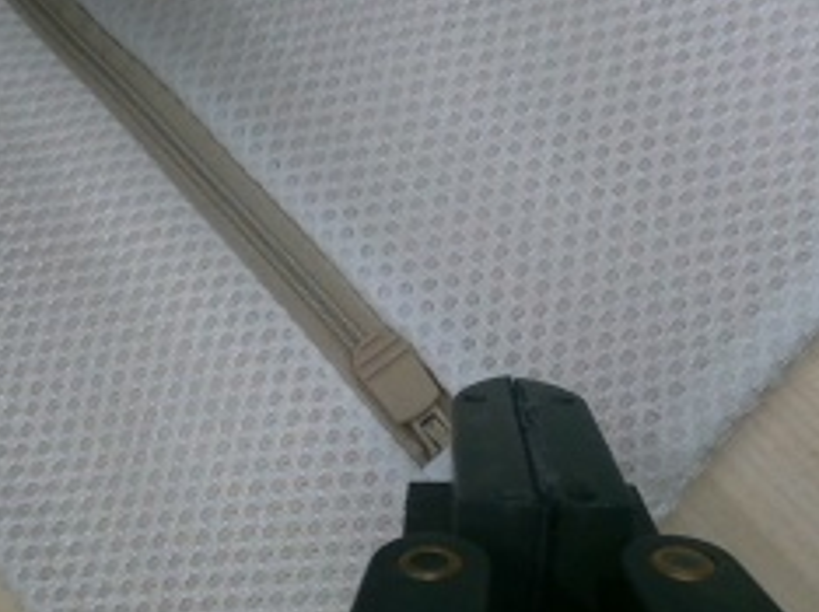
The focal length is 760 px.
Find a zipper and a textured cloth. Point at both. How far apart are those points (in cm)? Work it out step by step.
Zipper: pixel (379, 361), depth: about 14.1 cm
Textured cloth: pixel (610, 169), depth: about 14.4 cm
Difference in the image plane: about 5.7 cm
Depth difference = 14.4 - 14.1 = 0.3 cm
Straight-line distance = sqrt(difference in the image plane^2 + depth difference^2) = sqrt(5.7^2 + 0.3^2) = 5.7 cm
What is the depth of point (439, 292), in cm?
14.3
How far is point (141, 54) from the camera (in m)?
0.160
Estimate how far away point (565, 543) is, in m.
0.070
